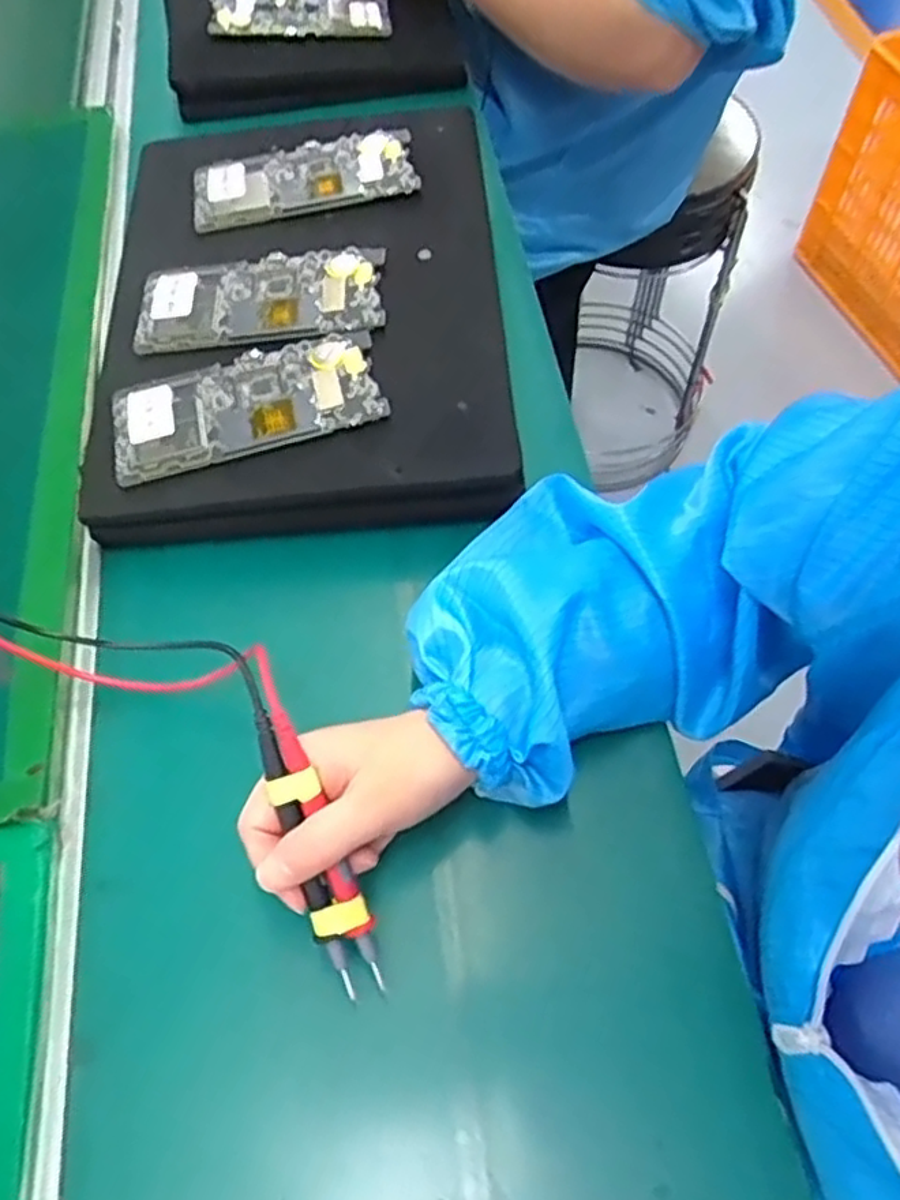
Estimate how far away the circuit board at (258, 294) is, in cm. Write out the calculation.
Edge pixels: (139, 314), (378, 285)
True size ≈ 15.2 cm
Size in pixels = sqrt((378 - 139)^2 + (314 - 285)^2) = 241 px
Focal length ≈ 830 px
Depth = focal length * true size / size in pixels = 830 * 15.2 / 241 = 52.3 cm
